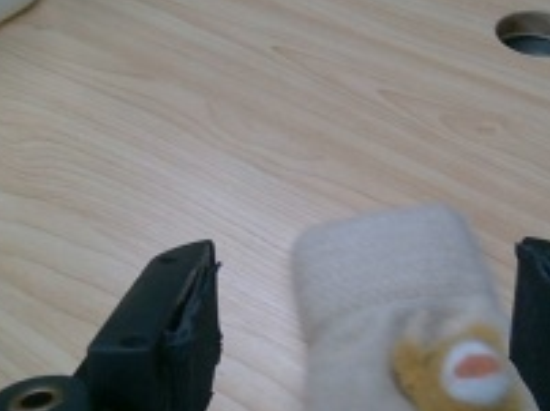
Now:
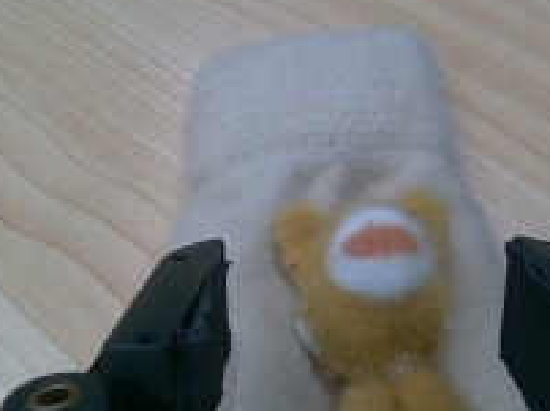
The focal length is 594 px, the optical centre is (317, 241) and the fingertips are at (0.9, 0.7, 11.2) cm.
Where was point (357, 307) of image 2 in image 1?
out of view
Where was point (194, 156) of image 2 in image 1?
[311, 308]
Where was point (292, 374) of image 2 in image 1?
out of view
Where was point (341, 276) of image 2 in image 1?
[453, 390]
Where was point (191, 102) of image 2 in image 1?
[292, 264]
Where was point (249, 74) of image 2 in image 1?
[343, 245]
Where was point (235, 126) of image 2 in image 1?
[342, 285]
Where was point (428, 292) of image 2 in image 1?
[511, 397]
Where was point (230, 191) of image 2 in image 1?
[350, 335]
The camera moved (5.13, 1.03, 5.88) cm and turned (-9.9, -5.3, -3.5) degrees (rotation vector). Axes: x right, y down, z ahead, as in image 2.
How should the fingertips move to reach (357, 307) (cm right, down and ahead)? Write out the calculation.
Same point in image 1: out of view, so can't triangulate
Depth ≈ 11.9 cm
Right of the camera = (x − centre x) × depth ÷ focal length = (357 − 317) × 11.9 ÷ 594 = 0.8 cm
Down from the camera = (y − centre y) × depth ÷ focal length = (307 − 241) × 11.9 ÷ 594 = 1.3 cm
Offset = (right, down, depth) − fingertips = (0.8, 1.3, 11.9) − (0.9, 0.7, 11.2) = (-0.1, 0.6, 0.7) cm
Between the fingers? yes
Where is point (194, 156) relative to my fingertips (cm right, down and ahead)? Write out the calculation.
Same point in image 1: (311, 308)
Lens distortion: small
Corrected for the turn = (311, 308) rotated by (9.9, 5.3, 3.5) degrees = (365, 206)
Parallax in x = 365 − 194 = 171 px
Pixels from centre = 365 − 317 = 48 px
Depth = (focal length × move right − pixels from centre × move ahead) ÷ parallax = (594 × 5.13 − 48 × 5.88) ÷ 171 = (3047.22 − 282.24) ÷ 171 = 2764.98 ÷ 171 = 16.2 cm
Right of the camera = (x − centre x) × depth ÷ focal length = (194 − 317) × 16.2 ÷ 594 = -3.4 cm
Down from the camera = (y − centre y) × depth ÷ focal length = (156 − 241) × 16.2 ÷ 594 = -2.3 cm
Offset = (right, down, depth) − fingertips = (-3.4, -2.3, 16.2) − (0.9, 0.7, 11.2) = (-4.3, -3.0, 5.0) cm
Between the fingers? no
